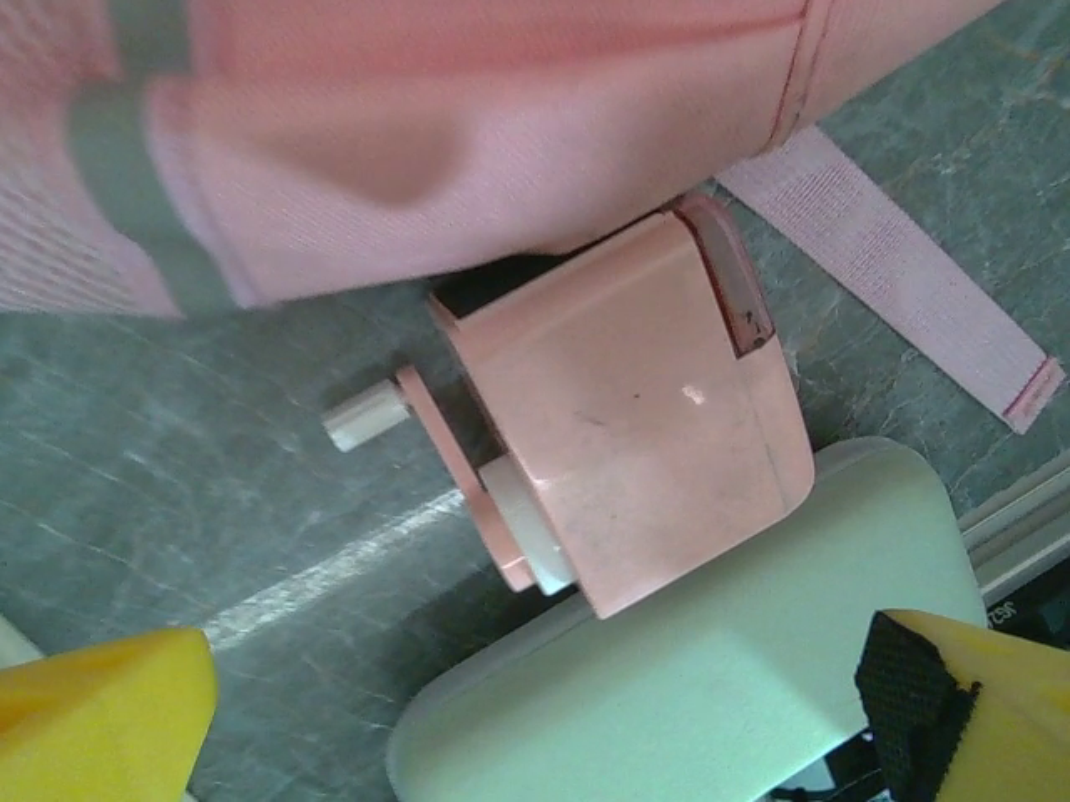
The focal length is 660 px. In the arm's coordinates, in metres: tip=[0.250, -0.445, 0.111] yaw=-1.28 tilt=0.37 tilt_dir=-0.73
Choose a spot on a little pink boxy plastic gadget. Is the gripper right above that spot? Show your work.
Little pink boxy plastic gadget: pixel (627, 441)
Where the gripper would land: (445, 476)
Offset right in the picture ≈ 0.032 m
Offset up in the picture ≈ 0.016 m
Picture right, in the arm's axes = (cos(yaw), sin(yaw)) = (cos(-1.28), sin(-1.28)) = (0.287, -0.958)
Picture up, in the arm's axes = (-sin(yaw), cos(yaw)) = (0.958, 0.287)
Move = offset right * picture right + offset up * picture up = 0.032 * (0.287, -0.958) + 0.016 * (0.958, 0.287) = (0.025, -0.026) m
Target = tip + move = (0.250, -0.445) + (0.025, -0.026) = (0.275, -0.471) m
Length of the move = sqrt(0.025^2 + (-0.026)^2) = 0.036 m
Lined up (within 0.02 m)? 0.036 >= 0.02, so no
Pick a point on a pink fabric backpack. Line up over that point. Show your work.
Pink fabric backpack: pixel (420, 136)
Where the gripper would land: (445, 476)
Offset right in the picture ≈ -0.009 m
Offset up in the picture ≈ 0.071 m
Picture right, in the arm's axes = (cos(yaw), sin(yaw)) = (cos(-1.28), sin(-1.28)) = (0.287, -0.958)
Picture up, in the arm's axes = (-sin(yaw), cos(yaw)) = (0.958, 0.287)
Move = offset right * picture right + offset up * picture up = -0.009 * (0.287, -0.958) + 0.071 * (0.958, 0.287) = (0.065, 0.029) m
Target = tip + move = (0.250, -0.445) + (0.065, 0.029) = (0.315, -0.416) m
Length of the move = sqrt(0.065^2 + 0.029^2) = 0.071 m
Already lined up (within 0.02 m)? 0.071 >= 0.02, so no
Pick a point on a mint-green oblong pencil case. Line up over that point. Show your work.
Mint-green oblong pencil case: pixel (703, 670)
Where the gripper would land: (445, 476)
Offset right in the picture ≈ 0.059 m
Offset up in the picture ≈ -0.052 m
Picture right, in the arm's axes = (cos(yaw), sin(yaw)) = (cos(-1.28), sin(-1.28)) = (0.287, -0.958)
Picture up, in the arm's axes = (-sin(yaw), cos(yaw)) = (0.958, 0.287)
Move = offset right * picture right + offset up * picture up = 0.059 * (0.287, -0.958) + (-0.052) * (0.958, 0.287) = (-0.033, -0.071) m
Target = tip + move = (0.250, -0.445) + (-0.033, -0.071) = (0.217, -0.516) m
Length of the move = sqrt((-0.033)^2 + (-0.071)^2) = 0.078 m
Already lined up (within 0.02 m)? 0.078 >= 0.02, so no
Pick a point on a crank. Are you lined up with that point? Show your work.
Crank: pixel (360, 420)
Where the gripper would land: (445, 476)
Offset right in the picture ≈ -0.018 m
Offset up in the picture ≈ 0.013 m
Picture right, in the arm's axes = (cos(yaw), sin(yaw)) = (cos(-1.28), sin(-1.28)) = (0.287, -0.958)
Picture up, in the arm's axes = (-sin(yaw), cos(yaw)) = (0.958, 0.287)
Move = offset right * picture right + offset up * picture up = -0.018 * (0.287, -0.958) + 0.013 * (0.958, 0.287) = (0.007, 0.021) m
Target = tip + move = (0.250, -0.445) + (0.007, 0.021) = (0.257, -0.424) m
Length of the move = sqrt(0.007^2 + 0.021^2) = 0.022 m
Lined up (within 0.02 m)? 0.022 >= 0.02, so no
